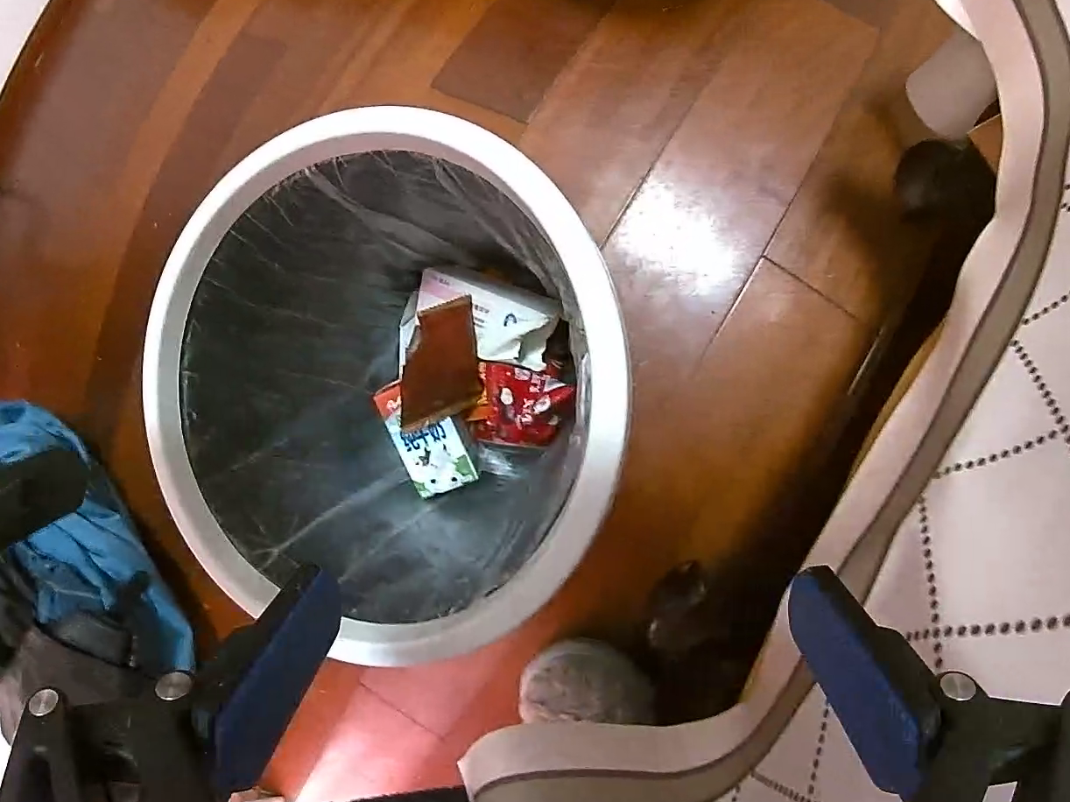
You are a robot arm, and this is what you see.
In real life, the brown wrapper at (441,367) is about 3.0 inches long.
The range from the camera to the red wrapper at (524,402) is 13.7 inches.
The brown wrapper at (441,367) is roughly 1.9 inches across.
